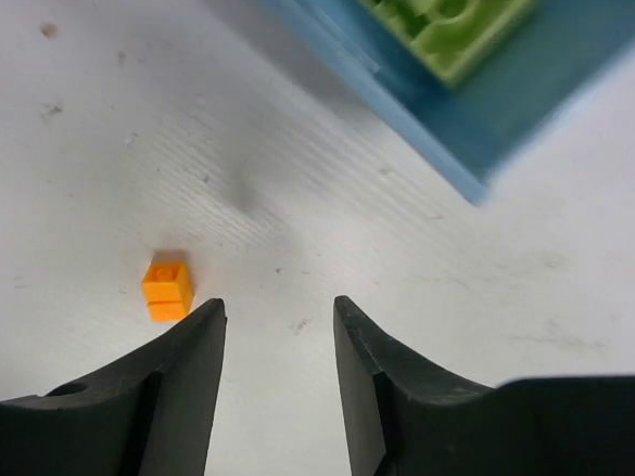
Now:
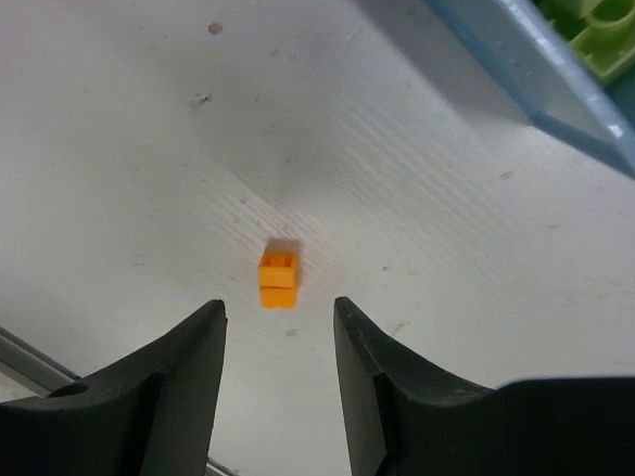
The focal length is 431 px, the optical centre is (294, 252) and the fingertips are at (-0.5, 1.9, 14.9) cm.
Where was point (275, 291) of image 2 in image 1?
[164, 306]
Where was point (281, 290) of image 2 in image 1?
[169, 304]
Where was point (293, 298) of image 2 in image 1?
[184, 310]
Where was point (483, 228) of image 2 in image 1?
[370, 223]
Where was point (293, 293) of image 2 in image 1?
[183, 305]
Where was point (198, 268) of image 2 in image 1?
[83, 286]
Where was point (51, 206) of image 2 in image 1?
out of view
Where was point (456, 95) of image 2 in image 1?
[321, 92]
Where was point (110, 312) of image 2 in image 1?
[0, 337]
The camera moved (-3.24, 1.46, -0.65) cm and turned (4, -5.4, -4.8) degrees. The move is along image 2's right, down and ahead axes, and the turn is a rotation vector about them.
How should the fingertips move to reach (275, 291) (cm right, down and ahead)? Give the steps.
Match in image 1: (164, 306)
Lens distortion: small
With the camera's turn undone = (164, 306) rotated by (-4, 5.4, 4.8) degrees = (201, 326)
Disparity in x = 201 − 275 = -74 px
Pixels from centre = 201 − 294 = -93 px
Depth = (focal length × move right − pixels from centre × move ahead) / disparity = (431 × (-3.24) − (-93) × (-0.65)) / (-74) = (-1396.44 − 60.45) / (-74) = -1456.89 / (-74) = 19.7 cm
Right of the camera = (x − centre x) × depth / focal length = (275 − 294) × 19.7 / 431 = -0.9 cm
Down from the camera = (y − centre y) × depth / focal length = (291 − 252) × 19.7 / 431 = 1.8 cm
From the fingertips = (right, down, depth) − fingertips = (-0.9, 1.8, 19.7) − (-0.5, 1.9, 14.9) = (-0.4, -0.1, 4.8) cm
Would the fingertips close on that exact spot? no
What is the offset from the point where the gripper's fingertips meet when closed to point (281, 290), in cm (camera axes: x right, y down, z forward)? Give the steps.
Match in image 1: (169, 304)
Lens distortion: small
With the camera's turn undone = (169, 304) rotated by (-4, 5.4, 4.8) degrees = (206, 324)
Disparity in x = 206 − 281 = -75 px
Pixels from centre = 206 − 294 = -88 px
Depth = (focal length × move right − pixels from centre × move ahead) / disparity = (431 × (-3.24) − (-88) × (-0.65)) / (-75) = (-1396.44 − 57.2) / (-75) = -1453.64 / (-75) = 19.4 cm
Right of the camera = (x − centre x) × depth / focal length = (281 − 294) × 19.4 / 431 = -0.6 cm
Down from the camera = (y − centre y) × depth / focal length = (290 − 252) × 19.4 / 431 = 1.7 cm
From the fingertips = (right, down, depth) − fingertips = (-0.6, 1.7, 19.4) − (-0.5, 1.9, 14.9) = (-0.1, -0.2, 4.5) cm
Would the fingertips close on that exact spot? no
